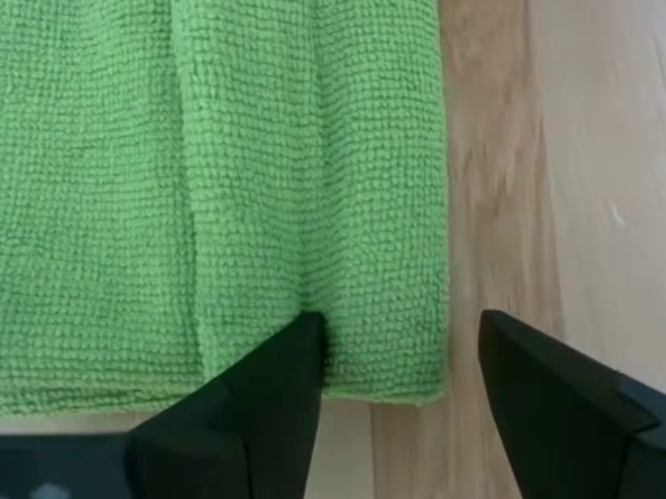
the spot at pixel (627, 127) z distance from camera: 12.0 centimeters.
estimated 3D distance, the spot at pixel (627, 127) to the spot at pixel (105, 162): 12.2 centimeters.
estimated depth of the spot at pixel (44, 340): 10.2 centimeters.
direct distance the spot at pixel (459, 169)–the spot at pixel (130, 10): 8.2 centimeters.
